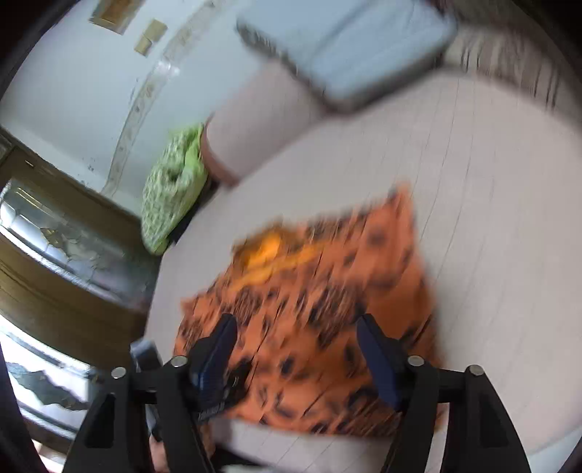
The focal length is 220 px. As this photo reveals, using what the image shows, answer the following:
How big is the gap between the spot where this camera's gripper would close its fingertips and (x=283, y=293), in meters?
0.16

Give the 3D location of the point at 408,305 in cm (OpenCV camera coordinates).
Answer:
(10.0, 4.6, 17.2)

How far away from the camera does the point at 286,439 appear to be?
0.20m

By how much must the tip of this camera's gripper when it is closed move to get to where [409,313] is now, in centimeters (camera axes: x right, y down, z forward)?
(9.9, 1.6, 3.9)

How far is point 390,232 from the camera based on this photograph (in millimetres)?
222

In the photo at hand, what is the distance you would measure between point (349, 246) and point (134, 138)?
109.9 centimetres

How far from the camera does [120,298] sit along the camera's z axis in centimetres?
98.5

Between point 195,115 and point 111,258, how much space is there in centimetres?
93.1

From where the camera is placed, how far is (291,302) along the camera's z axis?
10.49 inches

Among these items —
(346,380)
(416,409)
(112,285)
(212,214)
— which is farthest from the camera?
(112,285)

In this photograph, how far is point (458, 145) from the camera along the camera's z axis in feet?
0.67

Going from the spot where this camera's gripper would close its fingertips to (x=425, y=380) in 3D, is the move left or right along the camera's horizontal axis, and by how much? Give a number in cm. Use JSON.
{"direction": "right", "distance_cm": 4.5}

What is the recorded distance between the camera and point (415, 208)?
0.23 m

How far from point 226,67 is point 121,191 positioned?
98.9cm

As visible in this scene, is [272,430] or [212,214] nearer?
[272,430]

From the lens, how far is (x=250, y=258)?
0.38 m

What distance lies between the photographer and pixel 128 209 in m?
1.10

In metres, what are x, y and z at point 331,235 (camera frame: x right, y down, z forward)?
(0.051, -0.022, 0.285)

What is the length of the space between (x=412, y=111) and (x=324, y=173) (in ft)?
0.66

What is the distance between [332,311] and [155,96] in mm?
991

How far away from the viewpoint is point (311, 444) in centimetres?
18.0

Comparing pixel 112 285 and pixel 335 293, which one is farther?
pixel 112 285

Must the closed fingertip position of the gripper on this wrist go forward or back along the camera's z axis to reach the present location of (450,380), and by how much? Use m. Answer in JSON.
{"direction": "back", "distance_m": 0.069}

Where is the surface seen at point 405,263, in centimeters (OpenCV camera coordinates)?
(10.7, 1.0, 19.3)

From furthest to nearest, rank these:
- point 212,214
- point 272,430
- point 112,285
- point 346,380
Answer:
point 112,285, point 212,214, point 272,430, point 346,380

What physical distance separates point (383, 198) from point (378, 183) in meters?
0.03

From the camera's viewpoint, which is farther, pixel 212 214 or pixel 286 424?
pixel 212 214
